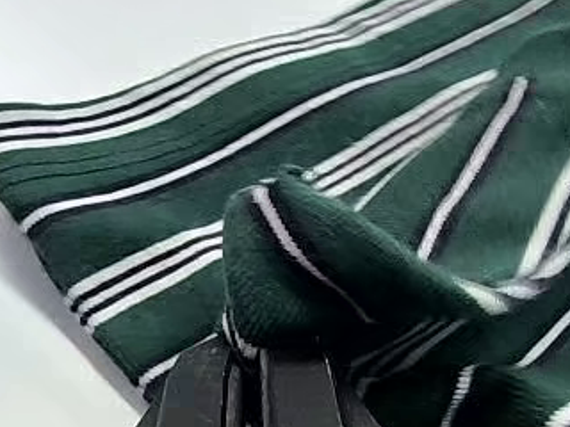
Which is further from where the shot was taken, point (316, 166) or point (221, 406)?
point (316, 166)

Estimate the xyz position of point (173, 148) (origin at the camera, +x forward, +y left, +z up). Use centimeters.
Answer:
(14.6, 3.0, 1.7)

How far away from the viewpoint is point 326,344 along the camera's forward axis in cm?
7.9

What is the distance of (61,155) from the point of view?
134mm

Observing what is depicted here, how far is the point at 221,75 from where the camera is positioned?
16.8cm

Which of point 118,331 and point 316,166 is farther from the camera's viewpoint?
point 316,166

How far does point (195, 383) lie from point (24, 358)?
0.069 meters

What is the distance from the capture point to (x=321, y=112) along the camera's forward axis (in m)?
0.166

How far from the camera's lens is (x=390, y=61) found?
0.191 metres

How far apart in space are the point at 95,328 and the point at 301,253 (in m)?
0.060

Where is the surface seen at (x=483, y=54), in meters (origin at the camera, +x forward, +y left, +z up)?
(0.206, -0.064, 0.050)

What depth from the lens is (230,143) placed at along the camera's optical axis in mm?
151

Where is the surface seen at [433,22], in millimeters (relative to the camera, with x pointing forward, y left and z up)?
(215, -50, 64)

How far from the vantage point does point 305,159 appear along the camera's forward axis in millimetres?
154

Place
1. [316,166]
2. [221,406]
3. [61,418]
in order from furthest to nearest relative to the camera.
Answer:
[316,166] > [61,418] > [221,406]

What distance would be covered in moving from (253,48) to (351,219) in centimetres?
11.1

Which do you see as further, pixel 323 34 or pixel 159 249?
pixel 323 34

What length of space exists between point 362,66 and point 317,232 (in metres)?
0.118

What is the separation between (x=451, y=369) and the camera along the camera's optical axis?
0.092m

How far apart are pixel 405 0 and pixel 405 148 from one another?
8.7cm

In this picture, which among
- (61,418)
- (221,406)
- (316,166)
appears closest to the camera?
(221,406)

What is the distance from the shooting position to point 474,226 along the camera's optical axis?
128 mm

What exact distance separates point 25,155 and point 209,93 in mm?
55
